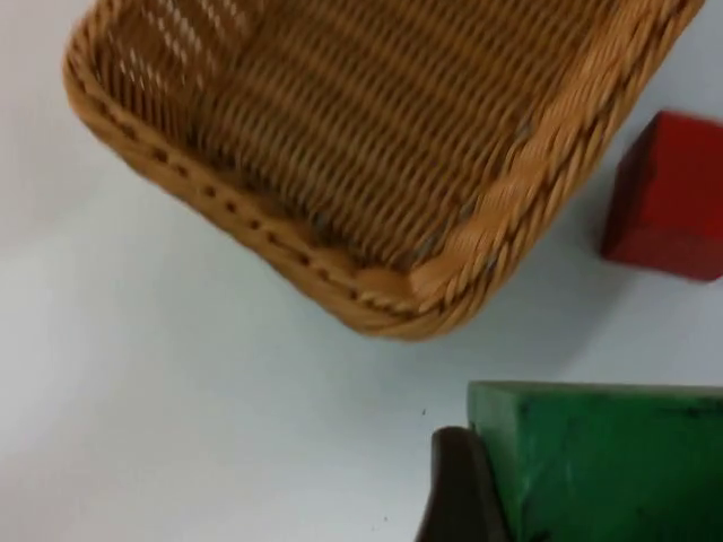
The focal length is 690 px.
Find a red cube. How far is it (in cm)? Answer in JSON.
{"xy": [669, 213], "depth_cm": 26.5}
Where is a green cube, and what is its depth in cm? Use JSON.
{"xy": [604, 463], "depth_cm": 8.3}
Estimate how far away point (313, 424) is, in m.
0.301
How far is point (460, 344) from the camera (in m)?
0.307
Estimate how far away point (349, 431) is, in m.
0.300
